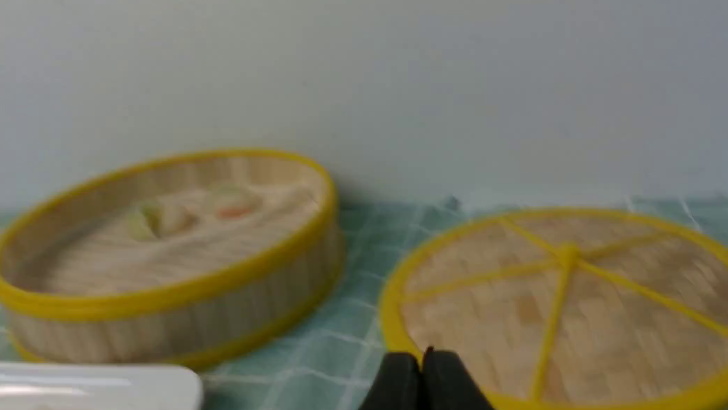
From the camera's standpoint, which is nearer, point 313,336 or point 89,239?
point 313,336

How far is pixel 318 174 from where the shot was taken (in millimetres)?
551

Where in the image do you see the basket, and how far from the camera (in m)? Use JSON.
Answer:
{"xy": [169, 307], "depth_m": 0.397}

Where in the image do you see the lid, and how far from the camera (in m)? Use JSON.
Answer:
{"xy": [582, 321], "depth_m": 0.382}

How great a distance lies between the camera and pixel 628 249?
1.488 ft

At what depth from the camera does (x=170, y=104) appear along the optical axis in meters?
0.620

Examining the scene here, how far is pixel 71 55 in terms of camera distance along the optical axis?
0.609 metres

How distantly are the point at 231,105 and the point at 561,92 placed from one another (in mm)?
302

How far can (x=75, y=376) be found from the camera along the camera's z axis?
40.2 centimetres

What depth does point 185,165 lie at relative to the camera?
61.6cm

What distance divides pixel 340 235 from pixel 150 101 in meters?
0.244

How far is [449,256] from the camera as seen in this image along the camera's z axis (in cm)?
48.3

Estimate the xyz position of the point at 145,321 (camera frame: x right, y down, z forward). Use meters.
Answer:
(-0.135, 0.072, 0.398)

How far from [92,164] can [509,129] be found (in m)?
0.426

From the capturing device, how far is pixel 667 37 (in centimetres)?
50.4

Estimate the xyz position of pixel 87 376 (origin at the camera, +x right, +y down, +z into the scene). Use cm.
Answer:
(-17.3, 10.8, 40.1)

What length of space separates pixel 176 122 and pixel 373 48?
0.213 meters

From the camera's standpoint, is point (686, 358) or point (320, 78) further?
point (320, 78)

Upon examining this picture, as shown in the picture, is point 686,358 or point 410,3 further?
point 410,3
